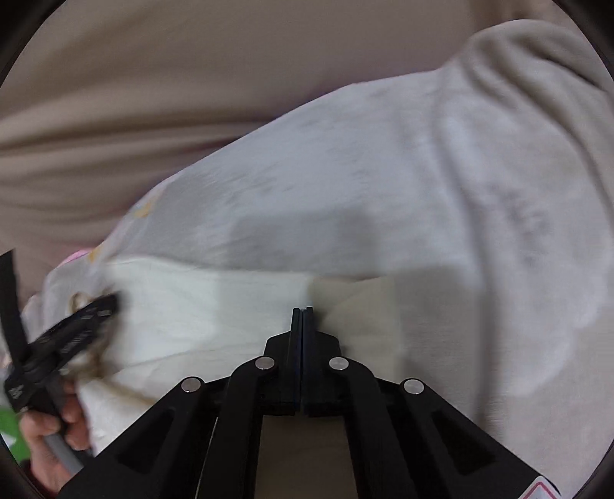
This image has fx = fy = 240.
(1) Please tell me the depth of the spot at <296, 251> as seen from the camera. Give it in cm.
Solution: 14.2
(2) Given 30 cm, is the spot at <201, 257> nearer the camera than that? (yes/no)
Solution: Yes
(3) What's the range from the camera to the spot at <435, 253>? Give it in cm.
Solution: 11.0
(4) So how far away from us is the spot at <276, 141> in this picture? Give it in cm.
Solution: 20.4
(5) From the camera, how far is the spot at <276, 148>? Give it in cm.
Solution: 19.9
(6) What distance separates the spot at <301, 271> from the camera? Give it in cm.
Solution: 13.4
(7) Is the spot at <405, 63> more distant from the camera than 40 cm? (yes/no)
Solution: No
